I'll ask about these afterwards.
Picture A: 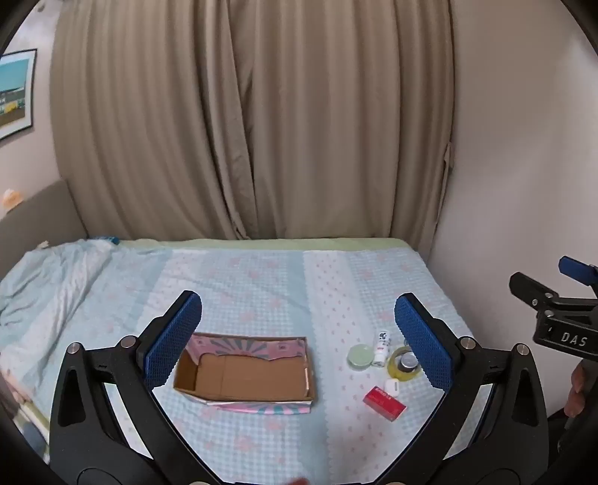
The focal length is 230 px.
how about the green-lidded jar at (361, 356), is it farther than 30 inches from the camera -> No.
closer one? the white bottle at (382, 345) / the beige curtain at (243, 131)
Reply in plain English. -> The white bottle is closest.
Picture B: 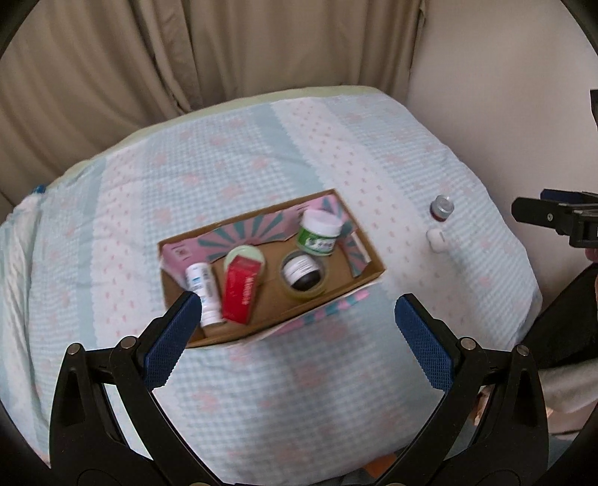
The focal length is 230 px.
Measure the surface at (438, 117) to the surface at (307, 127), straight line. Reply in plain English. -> Around 22.7 inches, point to point.
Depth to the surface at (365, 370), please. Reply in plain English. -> Estimated at 13.0 inches.
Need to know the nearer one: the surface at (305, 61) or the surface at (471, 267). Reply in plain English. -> It looks like the surface at (471, 267) is nearer.
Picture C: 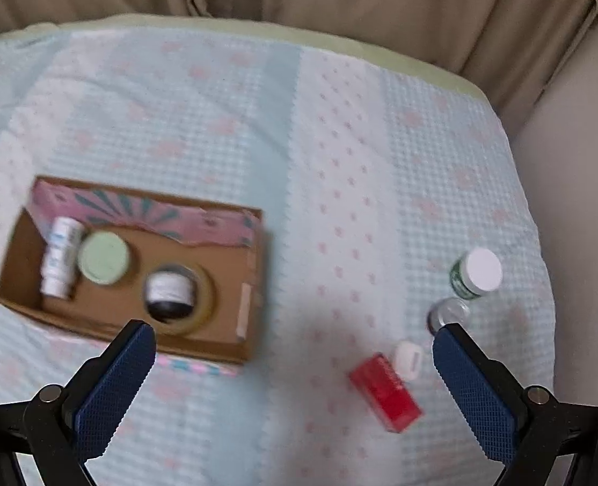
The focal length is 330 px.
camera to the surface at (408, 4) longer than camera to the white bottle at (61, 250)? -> Yes.
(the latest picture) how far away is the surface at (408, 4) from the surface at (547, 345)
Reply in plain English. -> About 29.9 inches apart.
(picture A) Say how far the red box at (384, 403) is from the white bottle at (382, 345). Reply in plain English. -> About 8.0 inches, straight-line.
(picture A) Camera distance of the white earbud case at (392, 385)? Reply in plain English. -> Approximately 18.3 inches.
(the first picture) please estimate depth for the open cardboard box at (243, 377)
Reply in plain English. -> Looks like 19.7 inches.
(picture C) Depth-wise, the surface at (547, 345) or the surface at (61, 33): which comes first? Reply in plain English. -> The surface at (547, 345), it seems.
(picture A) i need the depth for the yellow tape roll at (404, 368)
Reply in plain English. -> Around 18.3 inches.
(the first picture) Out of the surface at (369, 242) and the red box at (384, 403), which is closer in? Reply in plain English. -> the red box at (384, 403)
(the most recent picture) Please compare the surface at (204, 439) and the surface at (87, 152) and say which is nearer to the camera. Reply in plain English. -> I'd say the surface at (204, 439).
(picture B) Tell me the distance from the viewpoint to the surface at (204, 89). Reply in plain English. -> About 26.3 inches from the camera.
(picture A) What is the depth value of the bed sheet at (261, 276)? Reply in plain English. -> About 34.6 inches from the camera.
